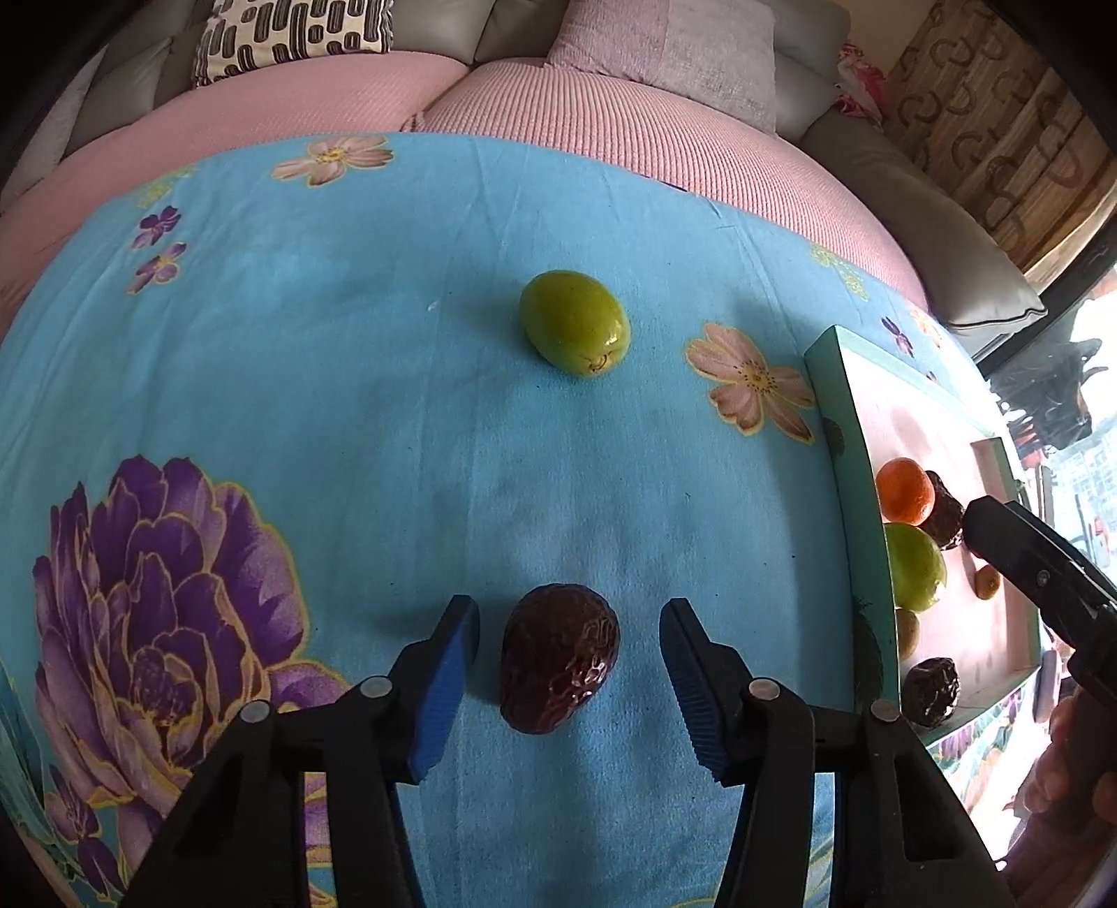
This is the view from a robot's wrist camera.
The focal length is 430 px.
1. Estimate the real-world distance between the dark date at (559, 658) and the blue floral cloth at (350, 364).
around 130 mm
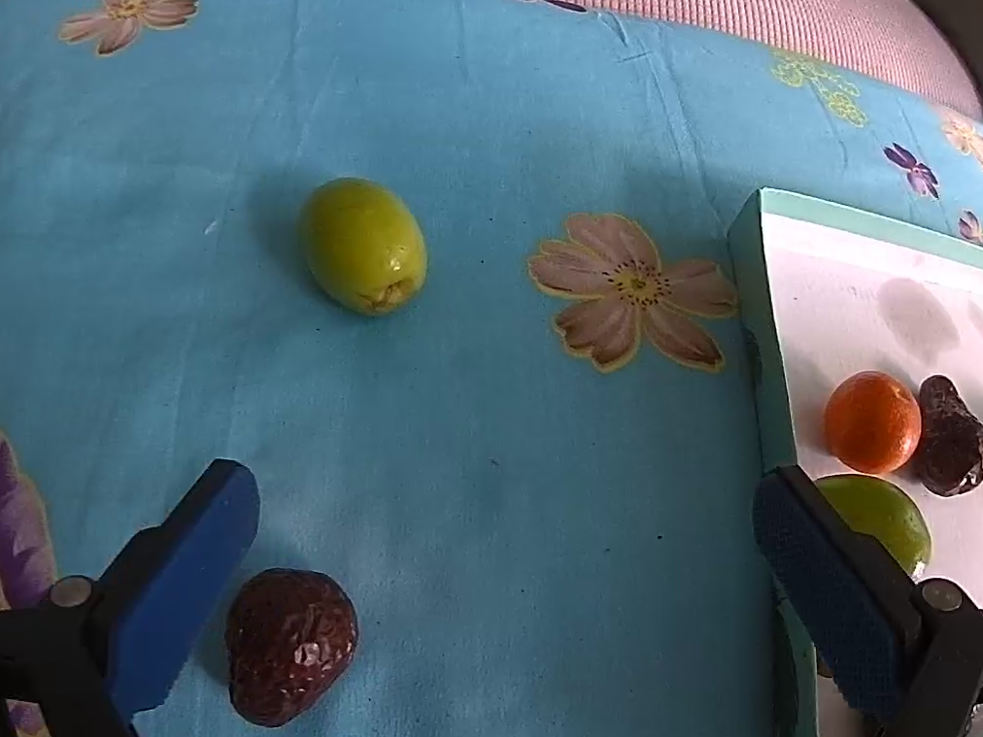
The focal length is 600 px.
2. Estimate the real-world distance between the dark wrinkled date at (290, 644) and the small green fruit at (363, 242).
around 117 mm
